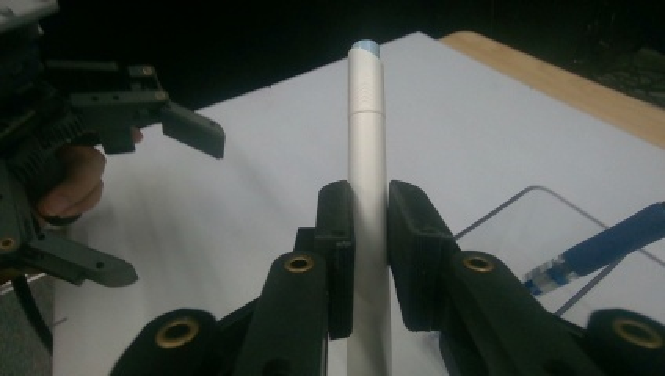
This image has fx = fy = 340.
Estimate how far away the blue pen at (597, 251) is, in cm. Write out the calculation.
Physical size ≈ 1.2 cm
Endpoints: (590, 237), (604, 265)
Size in the image = sqrt((604 - 590)^2 + (265 - 237)^2) = 31 px
Distance from the camera = focal length * physical size / size in the image = 340 * 1.2 / 31 = 13.2 cm
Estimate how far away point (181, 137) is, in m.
0.217
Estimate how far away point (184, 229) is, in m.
0.288
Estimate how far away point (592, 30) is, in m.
1.371
